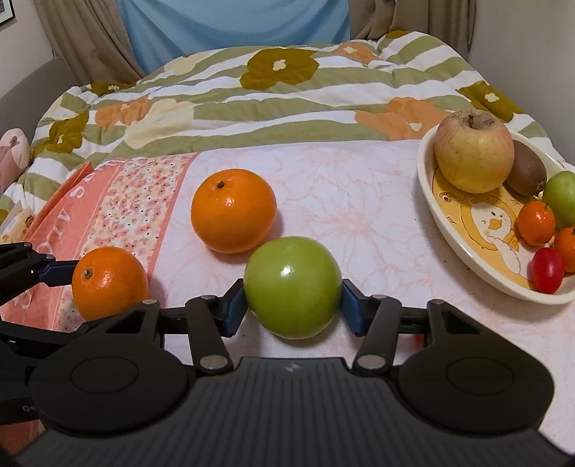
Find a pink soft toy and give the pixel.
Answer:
(13, 151)

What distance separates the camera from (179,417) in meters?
0.038

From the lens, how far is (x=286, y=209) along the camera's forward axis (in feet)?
0.692

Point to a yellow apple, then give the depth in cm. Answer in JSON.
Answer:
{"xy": [474, 151], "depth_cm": 15.4}

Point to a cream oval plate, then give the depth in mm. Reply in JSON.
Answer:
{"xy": [452, 236], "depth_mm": 139}

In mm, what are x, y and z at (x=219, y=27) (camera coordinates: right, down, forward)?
(-357, -972, 1055)

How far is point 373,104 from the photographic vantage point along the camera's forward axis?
0.616 meters

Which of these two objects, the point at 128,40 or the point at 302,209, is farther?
the point at 128,40

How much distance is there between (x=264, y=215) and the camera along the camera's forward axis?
174 millimetres

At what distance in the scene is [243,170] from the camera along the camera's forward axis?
0.180 metres

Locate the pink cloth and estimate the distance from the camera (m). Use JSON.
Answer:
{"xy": [359, 200], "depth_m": 0.207}

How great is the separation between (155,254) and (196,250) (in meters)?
0.038

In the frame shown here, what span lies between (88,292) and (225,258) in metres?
0.101

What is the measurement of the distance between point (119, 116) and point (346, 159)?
2.810ft

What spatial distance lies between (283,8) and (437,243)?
1.347m

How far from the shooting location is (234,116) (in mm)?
644

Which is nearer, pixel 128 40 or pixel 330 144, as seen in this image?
pixel 330 144

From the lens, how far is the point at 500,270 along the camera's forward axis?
5.78 inches

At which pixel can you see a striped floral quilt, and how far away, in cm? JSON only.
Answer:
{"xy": [251, 96], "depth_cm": 68.9}

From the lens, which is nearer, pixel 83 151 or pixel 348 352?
pixel 348 352

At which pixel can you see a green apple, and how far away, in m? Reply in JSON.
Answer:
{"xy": [293, 287], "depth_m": 0.108}

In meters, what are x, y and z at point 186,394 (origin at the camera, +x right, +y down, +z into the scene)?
(-0.022, 0.037, 0.045)

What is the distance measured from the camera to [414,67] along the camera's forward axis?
779 millimetres
